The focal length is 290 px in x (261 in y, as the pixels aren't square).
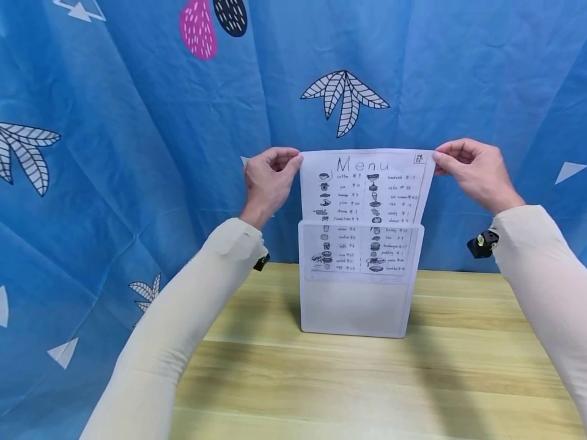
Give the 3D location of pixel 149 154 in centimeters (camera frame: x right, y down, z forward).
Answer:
(-31.0, -15.8, 64.3)

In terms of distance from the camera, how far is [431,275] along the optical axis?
2.546ft

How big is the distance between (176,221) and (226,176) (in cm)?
21.5

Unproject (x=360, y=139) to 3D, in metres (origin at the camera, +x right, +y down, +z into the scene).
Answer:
(0.128, -0.172, 0.545)

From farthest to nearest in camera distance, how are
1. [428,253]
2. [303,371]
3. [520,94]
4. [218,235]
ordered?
[428,253], [303,371], [520,94], [218,235]

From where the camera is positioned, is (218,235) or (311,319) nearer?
(218,235)

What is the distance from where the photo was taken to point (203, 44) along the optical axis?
476mm

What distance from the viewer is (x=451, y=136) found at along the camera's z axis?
0.50 m

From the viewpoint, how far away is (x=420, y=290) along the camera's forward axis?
2.435 feet

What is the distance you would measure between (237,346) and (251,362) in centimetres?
5.1

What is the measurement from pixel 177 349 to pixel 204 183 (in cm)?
46.5

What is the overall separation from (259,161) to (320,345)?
1.533 ft

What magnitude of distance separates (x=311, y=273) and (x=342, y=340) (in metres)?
0.20

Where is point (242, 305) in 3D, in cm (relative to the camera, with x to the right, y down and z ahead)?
(-12.6, 23.8, 72.9)

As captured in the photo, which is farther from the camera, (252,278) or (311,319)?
(252,278)

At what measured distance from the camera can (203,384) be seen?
0.58m

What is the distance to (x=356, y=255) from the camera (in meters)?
0.55

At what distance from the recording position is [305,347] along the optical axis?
0.62 metres

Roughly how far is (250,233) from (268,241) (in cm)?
40.5

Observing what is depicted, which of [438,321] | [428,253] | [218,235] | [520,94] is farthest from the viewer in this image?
[428,253]

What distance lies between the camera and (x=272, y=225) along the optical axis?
2.357ft

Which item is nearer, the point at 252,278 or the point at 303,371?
the point at 303,371

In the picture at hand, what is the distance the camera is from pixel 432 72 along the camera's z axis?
17.24 inches
